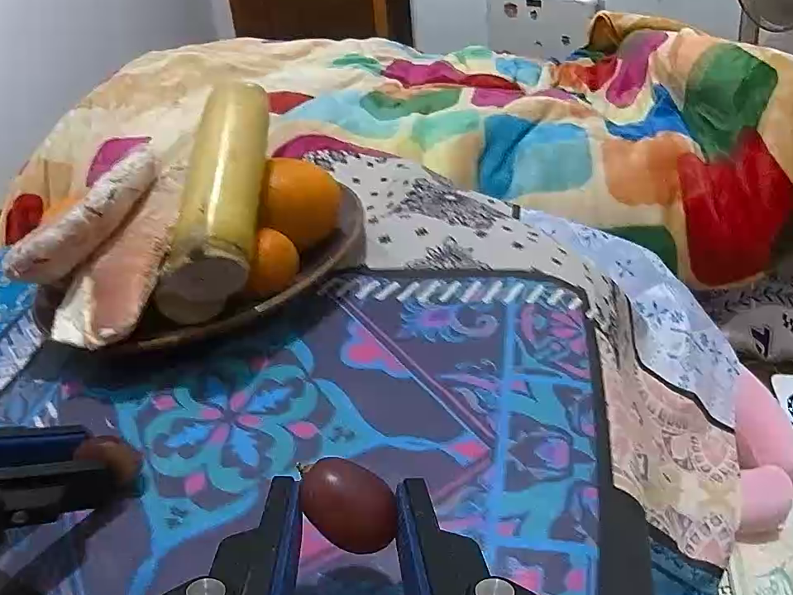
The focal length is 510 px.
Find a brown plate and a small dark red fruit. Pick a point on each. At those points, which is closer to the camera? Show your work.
Brown plate: pixel (157, 333), depth ≈ 22.0 cm
Small dark red fruit: pixel (346, 501), depth ≈ 11.2 cm
Compare the depths: 11.2 < 22.0
Closer to the camera: small dark red fruit
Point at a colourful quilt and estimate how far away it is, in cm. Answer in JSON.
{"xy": [713, 153], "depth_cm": 41.0}
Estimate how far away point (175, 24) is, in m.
1.948
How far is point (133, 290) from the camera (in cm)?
20.3
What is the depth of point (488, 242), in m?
0.250
